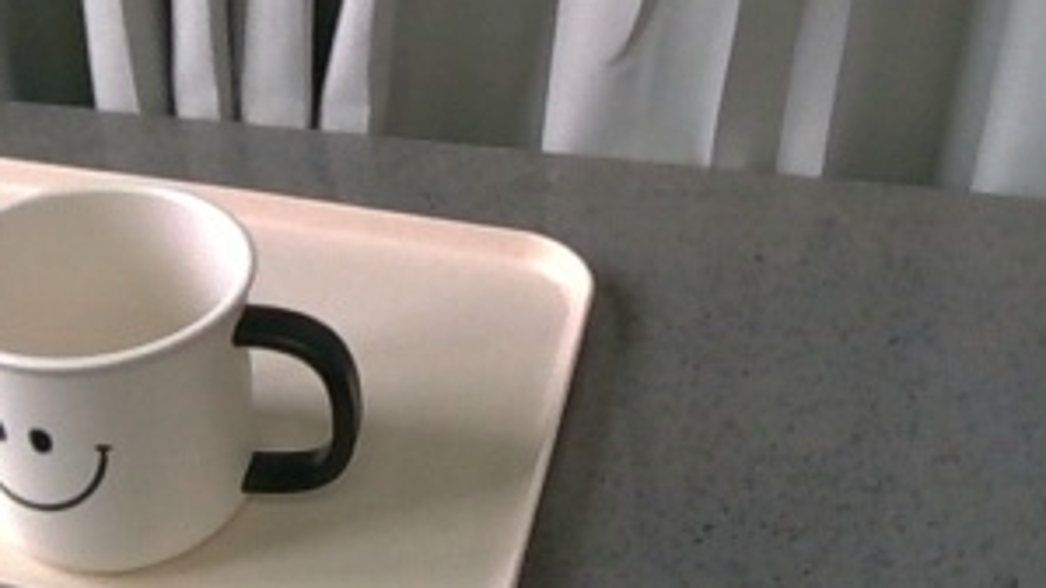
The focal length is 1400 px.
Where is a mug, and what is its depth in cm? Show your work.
Location: (96, 320)
Endpoints: (97, 191), (199, 540)
Size in the image = sqrt((199 - 97)^2 + (540 - 191)^2) = 364 px
Real size ≈ 11.5 cm
Distance = focal length * real size / size in the image = 1400 * 11.5 / 364 = 44.2 cm
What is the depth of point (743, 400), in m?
0.49
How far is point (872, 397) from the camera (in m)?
0.49
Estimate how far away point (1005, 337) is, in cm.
52.4
